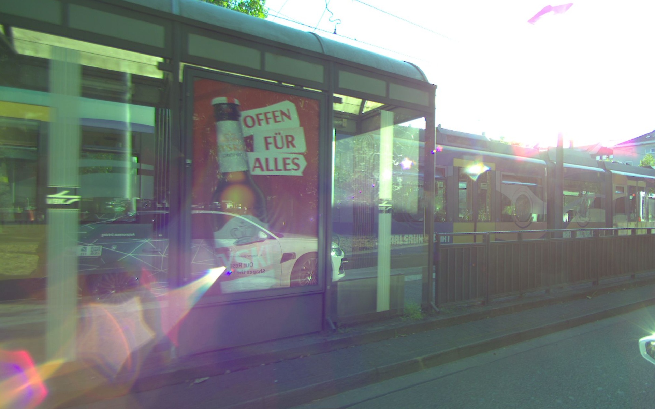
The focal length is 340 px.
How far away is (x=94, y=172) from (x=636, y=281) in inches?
339

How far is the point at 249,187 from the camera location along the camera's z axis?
2.91m

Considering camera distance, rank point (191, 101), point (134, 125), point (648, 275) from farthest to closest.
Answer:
1. point (648, 275)
2. point (134, 125)
3. point (191, 101)

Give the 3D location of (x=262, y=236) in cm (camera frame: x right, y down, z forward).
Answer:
(-60, 25, 297)

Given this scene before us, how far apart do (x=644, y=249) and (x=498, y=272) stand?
15.4 feet

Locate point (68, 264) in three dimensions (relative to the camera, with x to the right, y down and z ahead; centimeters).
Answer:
(-340, 72, 437)

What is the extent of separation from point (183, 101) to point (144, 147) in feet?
9.11

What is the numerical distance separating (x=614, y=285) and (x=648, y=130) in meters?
85.1

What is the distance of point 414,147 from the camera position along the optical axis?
23.9 ft

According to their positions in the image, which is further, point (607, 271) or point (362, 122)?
point (607, 271)

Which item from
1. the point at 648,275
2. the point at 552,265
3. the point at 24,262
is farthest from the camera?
the point at 648,275

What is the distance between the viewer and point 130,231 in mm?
4823

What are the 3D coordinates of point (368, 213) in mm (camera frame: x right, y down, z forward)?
(781, 126, 6726)

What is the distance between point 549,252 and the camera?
520cm

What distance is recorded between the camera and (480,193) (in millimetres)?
8398

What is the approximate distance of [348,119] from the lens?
526 centimetres

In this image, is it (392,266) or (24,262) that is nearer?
(24,262)

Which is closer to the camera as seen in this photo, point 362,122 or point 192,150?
point 192,150

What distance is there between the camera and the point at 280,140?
3.05 m

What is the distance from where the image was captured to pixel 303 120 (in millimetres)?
3161

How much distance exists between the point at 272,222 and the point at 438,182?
5.55 metres

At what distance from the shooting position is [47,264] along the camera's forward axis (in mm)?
4288

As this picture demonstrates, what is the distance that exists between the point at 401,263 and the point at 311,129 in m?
4.73
